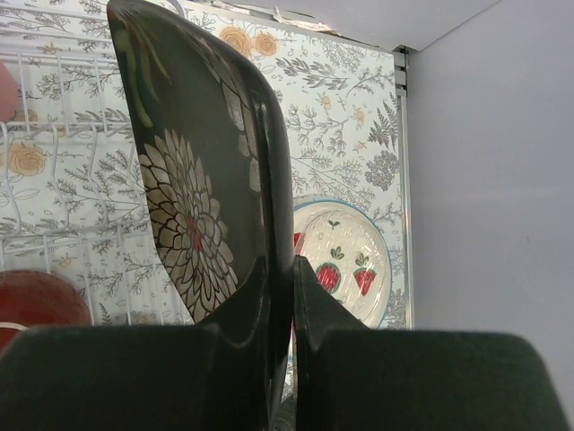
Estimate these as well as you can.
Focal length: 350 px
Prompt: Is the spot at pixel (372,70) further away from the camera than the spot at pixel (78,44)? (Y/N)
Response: Y

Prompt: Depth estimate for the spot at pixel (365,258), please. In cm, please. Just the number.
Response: 48

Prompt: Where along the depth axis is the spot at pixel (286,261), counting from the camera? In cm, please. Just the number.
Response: 12

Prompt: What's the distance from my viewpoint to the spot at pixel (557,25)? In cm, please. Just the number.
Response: 39

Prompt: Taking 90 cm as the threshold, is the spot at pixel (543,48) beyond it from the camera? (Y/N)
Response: N

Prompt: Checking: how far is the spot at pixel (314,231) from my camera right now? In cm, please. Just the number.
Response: 45

